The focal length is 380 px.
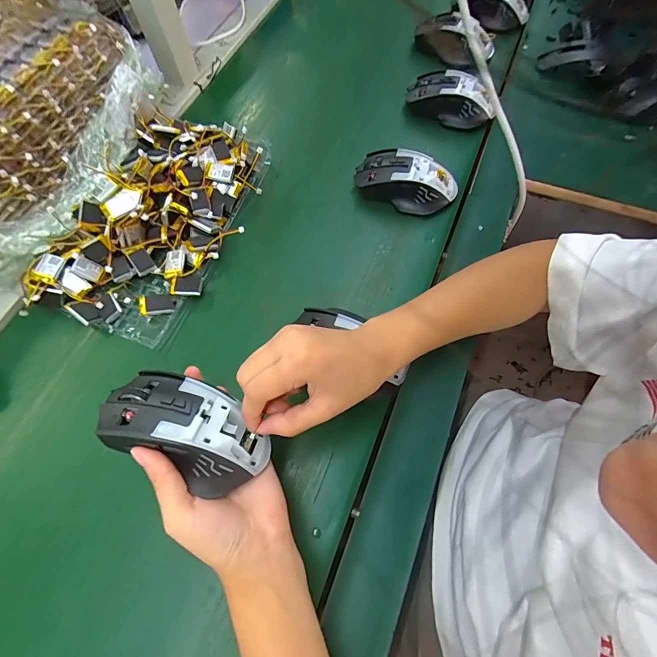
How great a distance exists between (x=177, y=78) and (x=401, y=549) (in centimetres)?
62.9

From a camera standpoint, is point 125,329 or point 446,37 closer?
point 125,329

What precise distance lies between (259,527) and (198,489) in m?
0.047

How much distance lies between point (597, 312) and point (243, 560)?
1.062 ft

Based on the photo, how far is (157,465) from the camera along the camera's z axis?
23.3 cm

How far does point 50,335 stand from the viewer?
1.622 ft

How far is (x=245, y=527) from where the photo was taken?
241 millimetres

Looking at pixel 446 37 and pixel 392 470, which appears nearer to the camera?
pixel 392 470

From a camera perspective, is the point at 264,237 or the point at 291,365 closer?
the point at 291,365

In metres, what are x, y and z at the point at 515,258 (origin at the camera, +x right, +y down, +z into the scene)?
(0.179, -0.067, 0.363)

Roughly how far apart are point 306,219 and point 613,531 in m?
0.399

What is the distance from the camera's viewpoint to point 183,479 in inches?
9.43

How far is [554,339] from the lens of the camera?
0.367m

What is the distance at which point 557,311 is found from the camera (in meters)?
0.346

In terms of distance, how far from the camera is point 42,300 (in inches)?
15.26

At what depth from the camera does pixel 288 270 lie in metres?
0.426

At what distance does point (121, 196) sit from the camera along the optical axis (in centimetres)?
39.5

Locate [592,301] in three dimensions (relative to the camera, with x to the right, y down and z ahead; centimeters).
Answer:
(21.7, -2.2, 31.0)

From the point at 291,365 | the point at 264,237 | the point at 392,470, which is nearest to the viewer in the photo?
the point at 291,365

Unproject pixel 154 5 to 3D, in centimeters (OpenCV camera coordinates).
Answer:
(-20.9, -38.8, 45.4)

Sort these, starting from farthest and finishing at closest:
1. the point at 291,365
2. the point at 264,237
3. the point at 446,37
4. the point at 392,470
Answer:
1. the point at 446,37
2. the point at 264,237
3. the point at 392,470
4. the point at 291,365

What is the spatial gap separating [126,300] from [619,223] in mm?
556

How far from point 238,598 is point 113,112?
490 mm
